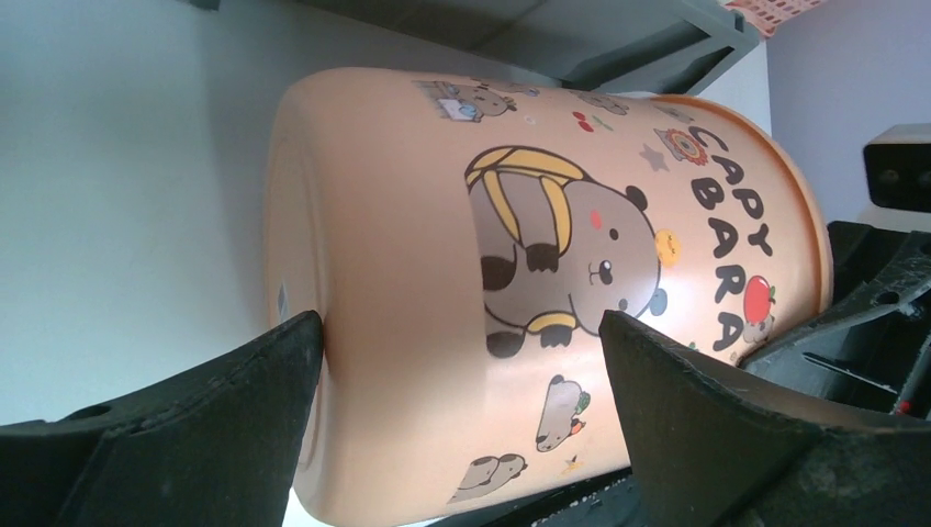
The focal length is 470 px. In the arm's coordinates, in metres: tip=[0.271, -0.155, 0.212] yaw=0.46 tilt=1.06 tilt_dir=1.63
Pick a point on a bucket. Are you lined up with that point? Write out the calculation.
Bucket: at (493, 209)
Spot straight below the gripper: (454, 321)
Error right in the picture ~ 0.016 m
Error up in the picture ~ 0.038 m
Picture right, in the arm's axes = (cos(yaw), sin(yaw)) = (cos(0.46), sin(0.46)) = (0.896, 0.444)
Picture up, in the arm's axes = (-sin(yaw), cos(yaw)) = (-0.444, 0.896)
Move = error right * picture right + error up * picture up = 0.016 * (0.896, 0.444) + 0.038 * (-0.444, 0.896) = (-0.003, 0.041) m
Goal = tip + move = (0.271, -0.155) + (-0.003, 0.041) = (0.268, -0.114) m
Length of the move = sqrt((-0.003)**2 + 0.041**2) = 0.041 m
Lined up (within 0.02 m)? 0.041 >= 0.02, so no
